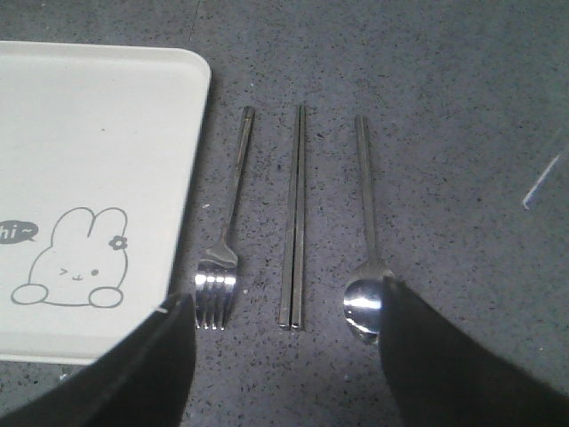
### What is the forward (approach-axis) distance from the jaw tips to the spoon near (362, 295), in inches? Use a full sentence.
To be level with the spoon near (362, 295), the gripper must still advance 5.4in.

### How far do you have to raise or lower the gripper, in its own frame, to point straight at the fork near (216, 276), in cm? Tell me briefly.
Go 7.0cm down.

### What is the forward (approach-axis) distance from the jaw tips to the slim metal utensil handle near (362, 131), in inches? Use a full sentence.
To be level with the slim metal utensil handle near (362, 131), the gripper must still advance 9.7in.

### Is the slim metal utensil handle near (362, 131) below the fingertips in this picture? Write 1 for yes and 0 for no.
0.

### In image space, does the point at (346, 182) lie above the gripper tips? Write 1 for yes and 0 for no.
1.

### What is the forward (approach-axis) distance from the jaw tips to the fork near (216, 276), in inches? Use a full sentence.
To be level with the fork near (216, 276), the gripper must still advance 5.7in.

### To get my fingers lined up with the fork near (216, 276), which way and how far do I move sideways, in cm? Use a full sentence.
The sideways correction needed to align the end effector with the fork near (216, 276) is 4.5cm left.

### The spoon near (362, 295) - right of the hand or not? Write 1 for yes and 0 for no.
1

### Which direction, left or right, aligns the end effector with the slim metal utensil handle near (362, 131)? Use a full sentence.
The side of the gripper that the slim metal utensil handle near (362, 131) is on is the right.

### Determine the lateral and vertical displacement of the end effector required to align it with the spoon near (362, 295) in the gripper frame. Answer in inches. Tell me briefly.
You'd move 1.8in right and 3.1in down.

